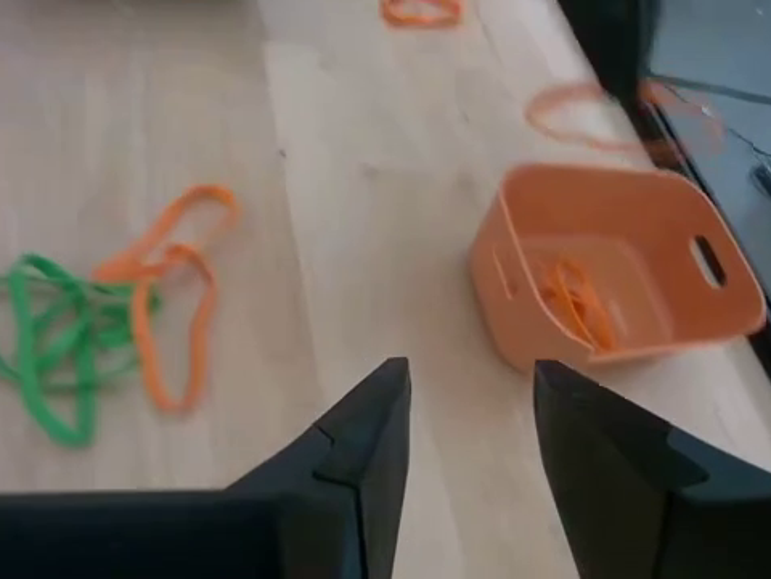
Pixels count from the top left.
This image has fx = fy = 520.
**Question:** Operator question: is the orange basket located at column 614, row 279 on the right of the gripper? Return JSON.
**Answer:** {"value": true}

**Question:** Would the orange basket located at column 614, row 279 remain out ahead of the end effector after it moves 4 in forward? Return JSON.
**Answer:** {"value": true}

